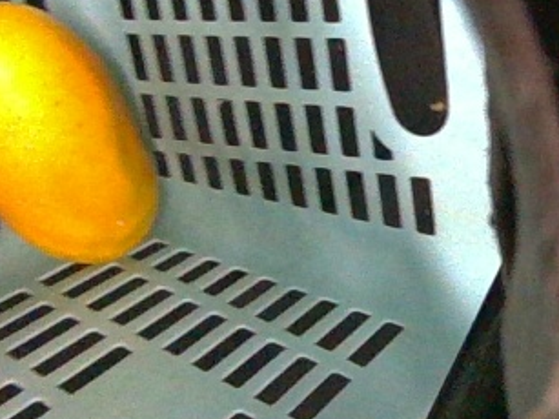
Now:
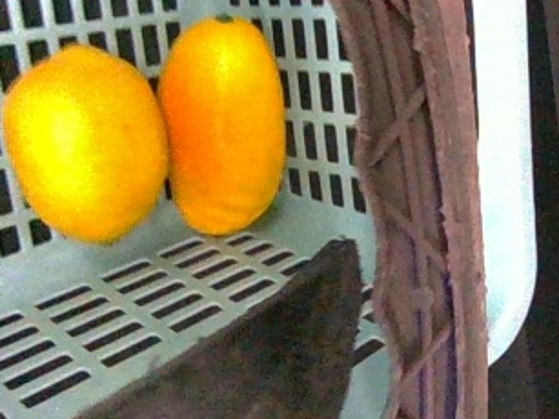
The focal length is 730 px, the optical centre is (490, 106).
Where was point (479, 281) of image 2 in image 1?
moved
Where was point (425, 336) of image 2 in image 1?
moved
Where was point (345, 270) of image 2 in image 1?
on the gripper
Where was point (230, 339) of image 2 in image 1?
on the gripper
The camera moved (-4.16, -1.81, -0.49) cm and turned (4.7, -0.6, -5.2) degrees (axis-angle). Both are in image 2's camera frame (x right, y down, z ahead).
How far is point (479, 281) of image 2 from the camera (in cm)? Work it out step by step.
Same point in image 1: it moved, so can't triangulate
Estimated depth ≈ 10.8 cm
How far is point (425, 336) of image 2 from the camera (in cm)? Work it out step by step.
Same point in image 1: it moved, so can't triangulate
Estimated depth ≈ 10.2 cm
